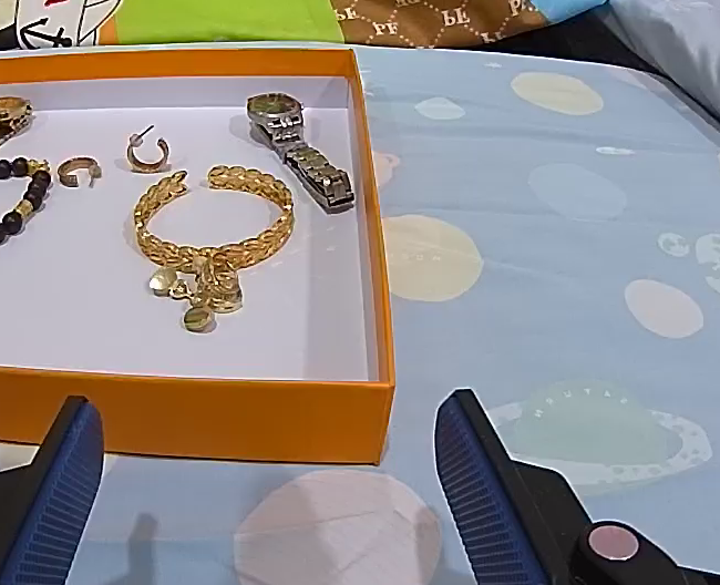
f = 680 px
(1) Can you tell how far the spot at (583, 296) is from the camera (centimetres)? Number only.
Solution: 22.8
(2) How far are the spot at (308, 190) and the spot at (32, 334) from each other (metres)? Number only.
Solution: 0.118
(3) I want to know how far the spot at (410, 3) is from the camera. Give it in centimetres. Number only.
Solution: 43.5
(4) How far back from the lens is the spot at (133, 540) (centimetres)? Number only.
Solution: 15.1
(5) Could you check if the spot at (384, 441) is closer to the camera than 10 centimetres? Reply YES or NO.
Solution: NO
